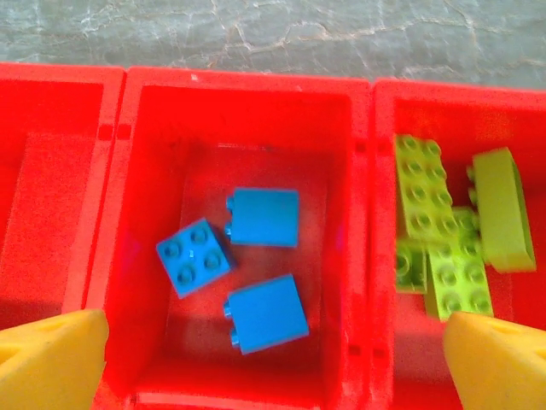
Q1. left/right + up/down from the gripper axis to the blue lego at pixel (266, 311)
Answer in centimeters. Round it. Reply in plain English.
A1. To center the blue lego at pixel (266, 311) on the tool axis, the gripper moves 1 cm to the left and 6 cm down.

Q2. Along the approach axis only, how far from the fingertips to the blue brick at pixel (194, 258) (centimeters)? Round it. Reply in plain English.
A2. Depth-wise, along the approach, the blue brick at pixel (194, 258) lies in front of the fingers by 8 cm.

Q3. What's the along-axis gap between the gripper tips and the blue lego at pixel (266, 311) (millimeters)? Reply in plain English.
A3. Measured along the approach axis, the fingertips are short of the blue lego at pixel (266, 311) by 70 mm.

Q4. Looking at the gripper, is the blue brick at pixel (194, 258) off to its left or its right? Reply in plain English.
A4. The side of the gripper that the blue brick at pixel (194, 258) is on is the left.

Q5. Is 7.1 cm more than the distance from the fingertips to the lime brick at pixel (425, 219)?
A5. nope

